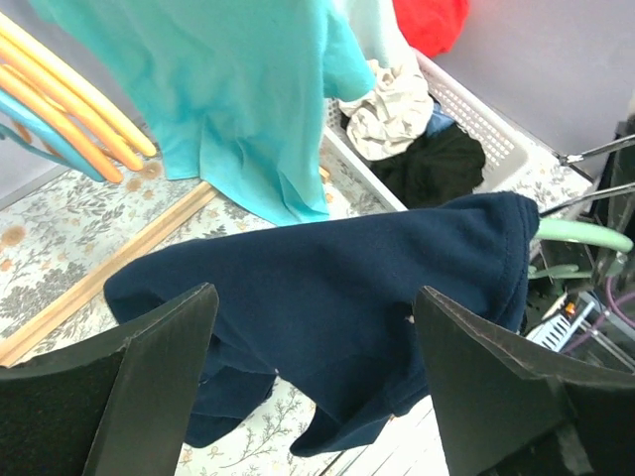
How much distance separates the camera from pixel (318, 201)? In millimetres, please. 668 millimetres
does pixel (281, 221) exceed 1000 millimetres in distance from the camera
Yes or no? no
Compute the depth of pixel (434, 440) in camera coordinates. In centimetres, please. 55 centimetres
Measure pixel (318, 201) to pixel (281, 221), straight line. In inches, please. 3 inches
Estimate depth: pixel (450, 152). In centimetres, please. 67 centimetres
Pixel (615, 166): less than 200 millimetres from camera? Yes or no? no
